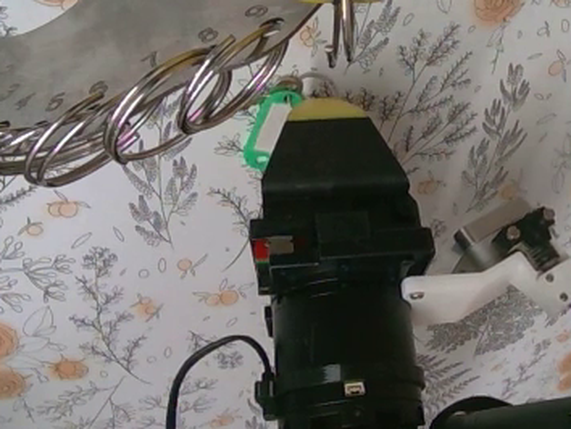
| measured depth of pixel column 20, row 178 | 0.306 m |
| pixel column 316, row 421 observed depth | 0.222 m |
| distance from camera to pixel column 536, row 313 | 0.502 m |
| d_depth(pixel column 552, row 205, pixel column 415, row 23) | 0.117 m |
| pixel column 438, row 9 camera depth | 0.296 m |
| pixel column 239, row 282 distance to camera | 0.390 m |
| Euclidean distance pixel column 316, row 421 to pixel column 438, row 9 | 0.197 m |
